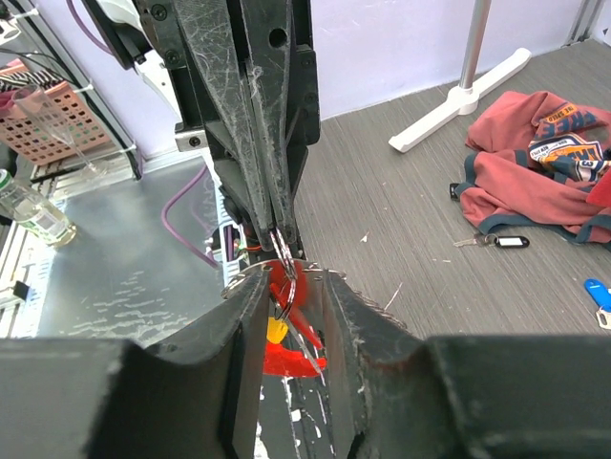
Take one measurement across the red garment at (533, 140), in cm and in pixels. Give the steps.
Physical size ≈ 20.0 cm
Endpoints: (533, 94), (533, 224)
Apparent size = 224 - 94 = 130 px
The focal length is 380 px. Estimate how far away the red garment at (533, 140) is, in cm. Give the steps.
Depth = focal length × physical size / apparent size = 380 × 20.0 / 130 = 58.5 cm
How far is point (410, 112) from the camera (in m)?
0.755
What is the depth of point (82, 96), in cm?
68.7
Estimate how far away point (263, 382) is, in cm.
50.1
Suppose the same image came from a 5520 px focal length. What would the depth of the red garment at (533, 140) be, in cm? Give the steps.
Depth = focal length × physical size / apparent size = 5520 × 20.0 / 130 = 849.2 cm
